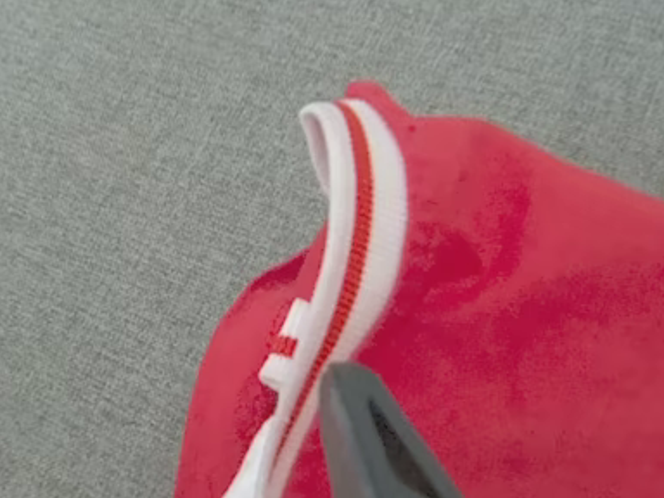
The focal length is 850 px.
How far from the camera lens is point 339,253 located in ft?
0.439

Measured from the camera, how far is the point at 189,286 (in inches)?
7.33

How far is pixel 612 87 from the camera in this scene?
0.652 feet

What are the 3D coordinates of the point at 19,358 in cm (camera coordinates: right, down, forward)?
(-7.1, 2.4, 18.3)

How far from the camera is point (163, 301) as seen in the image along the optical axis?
185 millimetres

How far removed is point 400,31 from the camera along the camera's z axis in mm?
214

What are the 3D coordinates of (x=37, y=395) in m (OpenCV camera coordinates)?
(-0.066, 0.032, 0.178)

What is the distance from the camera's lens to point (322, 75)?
8.29 inches

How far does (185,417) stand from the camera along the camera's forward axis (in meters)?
0.172

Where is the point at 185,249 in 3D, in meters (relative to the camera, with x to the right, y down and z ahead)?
(-0.033, 0.000, 0.191)

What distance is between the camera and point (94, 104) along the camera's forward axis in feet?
0.704

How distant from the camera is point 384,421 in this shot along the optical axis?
9.7 centimetres
